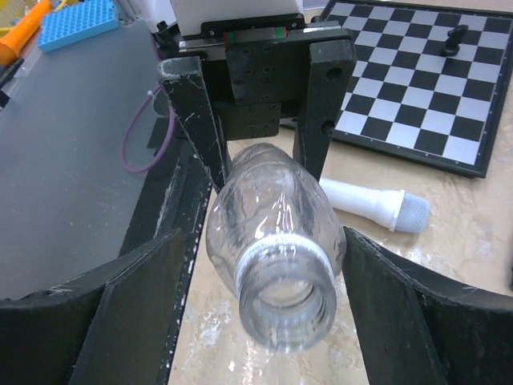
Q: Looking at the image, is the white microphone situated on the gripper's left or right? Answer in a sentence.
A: Relative to my fingers, the white microphone is on my right.
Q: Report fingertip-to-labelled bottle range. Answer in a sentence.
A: The separation between the fingertips and the labelled bottle measures 0.051 meters.
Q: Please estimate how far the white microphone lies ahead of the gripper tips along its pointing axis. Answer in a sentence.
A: To be level with the white microphone, the gripper must still advance 0.128 meters.
